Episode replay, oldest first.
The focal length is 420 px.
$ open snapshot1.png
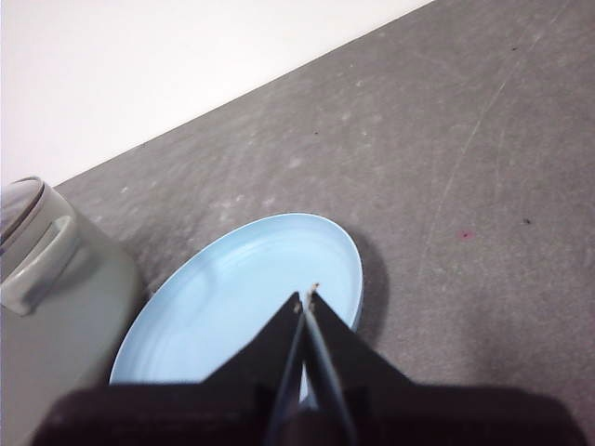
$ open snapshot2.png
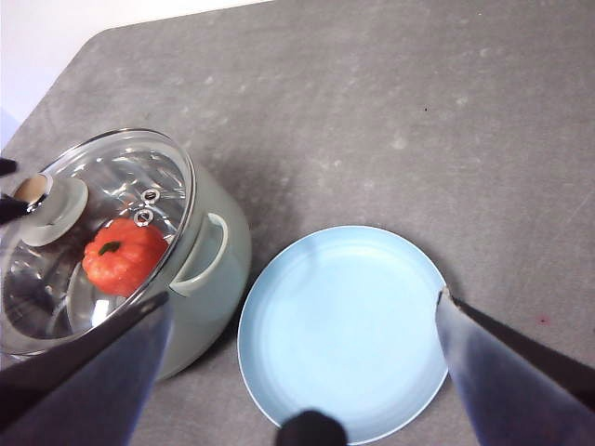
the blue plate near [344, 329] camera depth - 39.4 centimetres
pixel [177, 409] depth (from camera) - 41.1 centimetres
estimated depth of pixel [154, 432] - 40.7 centimetres
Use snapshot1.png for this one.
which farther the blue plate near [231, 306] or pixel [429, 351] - the blue plate near [231, 306]
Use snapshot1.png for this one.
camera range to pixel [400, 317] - 25.6 centimetres
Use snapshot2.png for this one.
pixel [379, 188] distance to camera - 46.7 centimetres
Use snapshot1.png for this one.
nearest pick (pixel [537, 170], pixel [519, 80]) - pixel [537, 170]
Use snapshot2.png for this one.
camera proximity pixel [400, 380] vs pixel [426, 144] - pixel [400, 380]
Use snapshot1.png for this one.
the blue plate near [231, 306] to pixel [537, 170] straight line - 24.6 centimetres
